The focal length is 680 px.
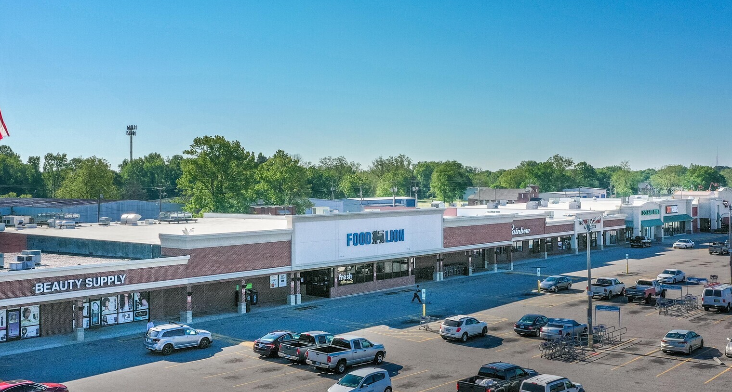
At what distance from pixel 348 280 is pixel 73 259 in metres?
22.5

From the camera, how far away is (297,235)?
53722 mm

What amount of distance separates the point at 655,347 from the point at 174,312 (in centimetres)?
3142

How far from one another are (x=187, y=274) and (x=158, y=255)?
3648mm

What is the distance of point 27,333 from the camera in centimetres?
4047

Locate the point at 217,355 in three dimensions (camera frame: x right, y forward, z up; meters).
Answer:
(-8.34, 37.84, -8.95)

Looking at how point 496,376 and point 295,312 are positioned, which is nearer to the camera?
point 496,376

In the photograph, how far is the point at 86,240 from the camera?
53.9 meters

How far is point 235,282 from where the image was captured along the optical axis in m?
53.1

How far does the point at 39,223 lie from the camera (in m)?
70.1

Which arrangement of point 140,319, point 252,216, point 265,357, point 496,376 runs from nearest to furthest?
point 496,376 → point 265,357 → point 140,319 → point 252,216

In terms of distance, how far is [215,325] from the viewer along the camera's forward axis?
46130 mm

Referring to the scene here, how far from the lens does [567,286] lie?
62481mm

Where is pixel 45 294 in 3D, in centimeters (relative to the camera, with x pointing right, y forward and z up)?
(-1885, 3934, -582)

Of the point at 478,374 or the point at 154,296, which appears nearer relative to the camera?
the point at 478,374

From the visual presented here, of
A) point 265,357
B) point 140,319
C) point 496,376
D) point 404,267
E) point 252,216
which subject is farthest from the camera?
point 252,216

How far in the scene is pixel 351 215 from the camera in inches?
2277

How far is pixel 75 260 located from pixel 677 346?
3993 cm

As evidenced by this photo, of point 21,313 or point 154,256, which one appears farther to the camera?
point 154,256

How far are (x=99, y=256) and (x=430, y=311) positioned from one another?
25963 millimetres

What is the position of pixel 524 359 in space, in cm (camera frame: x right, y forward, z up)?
(860, 3708, -887)

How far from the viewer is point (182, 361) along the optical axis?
1428 inches

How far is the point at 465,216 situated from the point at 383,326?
107 feet
